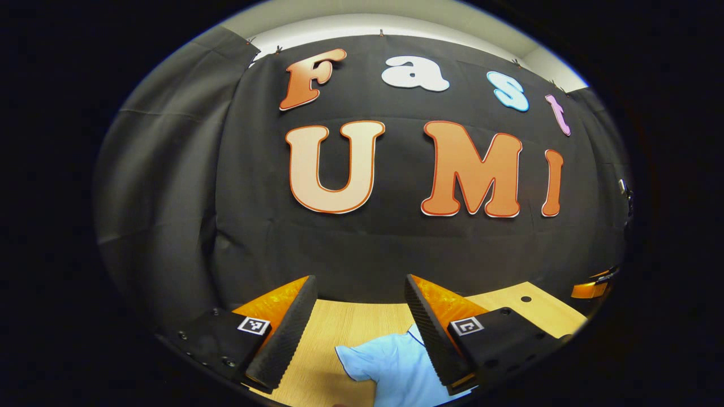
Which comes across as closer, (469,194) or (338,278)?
(469,194)

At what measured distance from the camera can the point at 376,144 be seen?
1.674 ft

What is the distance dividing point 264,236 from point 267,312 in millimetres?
608

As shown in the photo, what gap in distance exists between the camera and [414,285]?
121 millimetres

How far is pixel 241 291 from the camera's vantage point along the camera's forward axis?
1.737ft

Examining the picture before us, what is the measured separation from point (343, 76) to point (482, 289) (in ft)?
3.488

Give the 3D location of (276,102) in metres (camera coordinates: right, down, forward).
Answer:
(-0.356, -0.493, 0.570)

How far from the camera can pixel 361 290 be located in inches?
22.92

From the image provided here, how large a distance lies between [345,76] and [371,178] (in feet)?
1.521

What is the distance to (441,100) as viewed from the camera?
45.7 centimetres

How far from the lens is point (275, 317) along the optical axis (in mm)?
78

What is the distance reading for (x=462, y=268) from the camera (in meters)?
0.519

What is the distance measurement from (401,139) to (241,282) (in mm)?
816

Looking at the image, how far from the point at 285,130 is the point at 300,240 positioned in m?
0.459

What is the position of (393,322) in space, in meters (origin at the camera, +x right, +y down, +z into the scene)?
(0.102, 0.419, 0.463)

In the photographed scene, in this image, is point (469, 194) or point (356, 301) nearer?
point (469, 194)

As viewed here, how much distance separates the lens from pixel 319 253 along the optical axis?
1.919 ft

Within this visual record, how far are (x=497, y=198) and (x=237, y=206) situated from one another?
87.6 centimetres

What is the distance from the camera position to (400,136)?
0.495 m

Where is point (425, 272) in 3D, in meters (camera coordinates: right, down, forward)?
(0.211, 0.248, 0.540)
